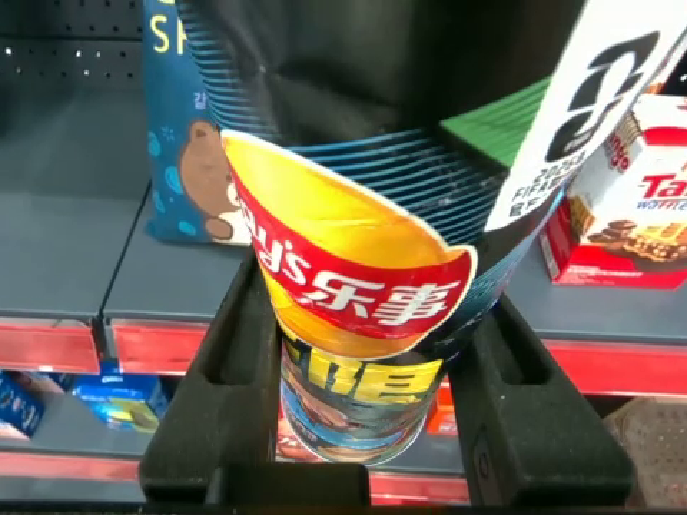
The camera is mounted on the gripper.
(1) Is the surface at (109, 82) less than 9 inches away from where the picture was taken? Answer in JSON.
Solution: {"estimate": false}
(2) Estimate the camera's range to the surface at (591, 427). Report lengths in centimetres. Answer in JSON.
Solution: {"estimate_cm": 7.5}
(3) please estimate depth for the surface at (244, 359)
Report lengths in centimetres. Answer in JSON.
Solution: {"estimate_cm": 8.9}
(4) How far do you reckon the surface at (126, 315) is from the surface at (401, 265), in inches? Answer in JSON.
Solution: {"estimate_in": 12.3}
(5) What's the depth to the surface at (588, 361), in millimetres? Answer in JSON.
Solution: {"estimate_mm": 333}
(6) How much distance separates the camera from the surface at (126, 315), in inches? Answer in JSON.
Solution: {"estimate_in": 12.9}
